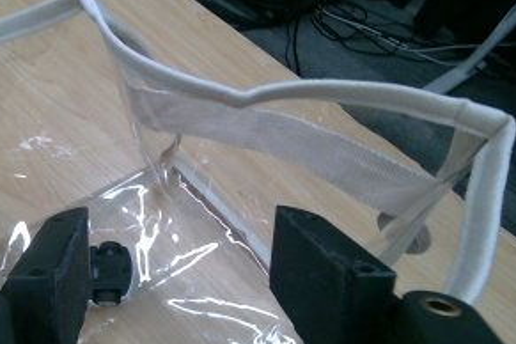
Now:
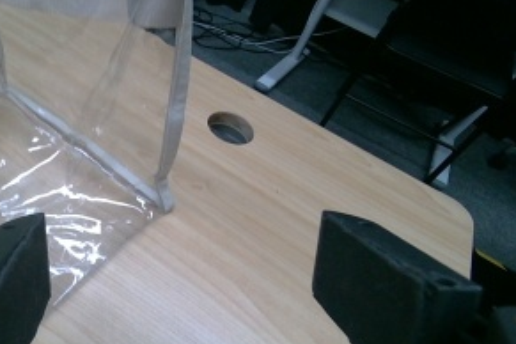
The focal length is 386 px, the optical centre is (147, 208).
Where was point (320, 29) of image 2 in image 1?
[508, 39]
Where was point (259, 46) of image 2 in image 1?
[420, 54]
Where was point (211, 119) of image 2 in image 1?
[381, 215]
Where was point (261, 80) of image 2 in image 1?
hidden
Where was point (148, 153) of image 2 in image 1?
hidden
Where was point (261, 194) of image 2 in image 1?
hidden
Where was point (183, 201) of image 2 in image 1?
hidden
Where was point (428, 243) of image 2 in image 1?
out of view
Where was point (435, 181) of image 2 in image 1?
out of view
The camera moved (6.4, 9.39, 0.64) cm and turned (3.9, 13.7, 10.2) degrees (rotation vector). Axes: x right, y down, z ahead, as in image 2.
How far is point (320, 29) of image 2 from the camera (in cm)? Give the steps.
Match in image 1: (508, 39)
Lens distortion: small
Corrected for the turn = (508, 39) rotated by (-3.9, -13.7, -10.2) degrees = (333, 50)
Disparity in y = 50 − 29 = 21 px
Pixels from centre = 50 − 208 = -158 px
Depth = (focal length × move down − pixels from centre × move ahead) ÷ disparity = (386 × 9.39 − (-158) × 0.64) ÷ 21 = (3624.54 − (-101.12)) ÷ 21 = 3725.66 ÷ 21 = 177.4 cm
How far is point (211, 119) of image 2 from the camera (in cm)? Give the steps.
Match in image 1: (381, 215)
Lens distortion: small
Corrected for the turn = (381, 215) rotated by (-3.9, -13.7, -10.2) degrees = (269, 210)
Disparity in y = 210 − 119 = 91 px
Pixels from centre = 210 − 208 = 2 px
Depth = (focal length × move down − pixels from centre × move ahead) ÷ disparity = (386 × 9.39 − 2 × 0.64) ÷ 91 = (3624.54 − 1.28) ÷ 91 = 3623.26 ÷ 91 = 39.8 cm
